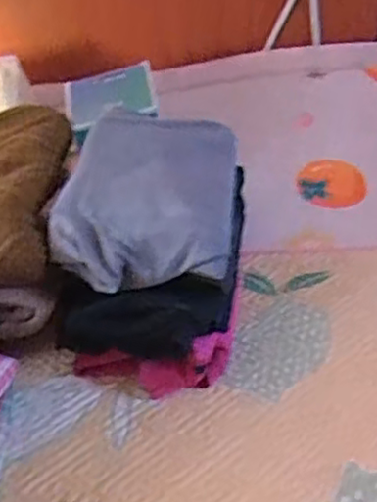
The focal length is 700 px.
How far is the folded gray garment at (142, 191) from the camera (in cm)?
76.2
